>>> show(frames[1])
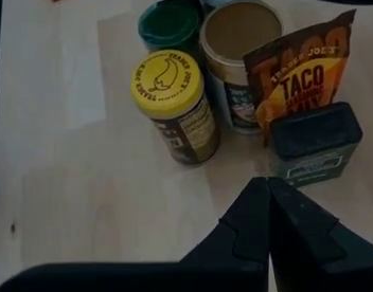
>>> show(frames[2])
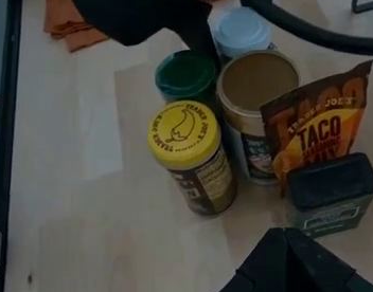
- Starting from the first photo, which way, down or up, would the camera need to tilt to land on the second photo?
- up
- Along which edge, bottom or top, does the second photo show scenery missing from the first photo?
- top
